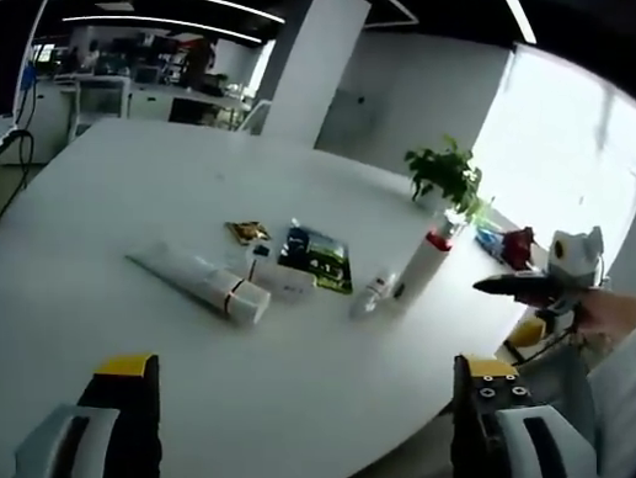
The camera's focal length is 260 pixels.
Operator: How much distance separates the camera from the potted plant at <445, 175>?
Robot: 97 cm.
Operator: Distance from the green-black packet at <314, 258> to the long white tube at <201, 282>?
Robot: 20 cm.
Operator: What is the distance between the camera and pixel <252, 32>?
Robot: 450 cm.
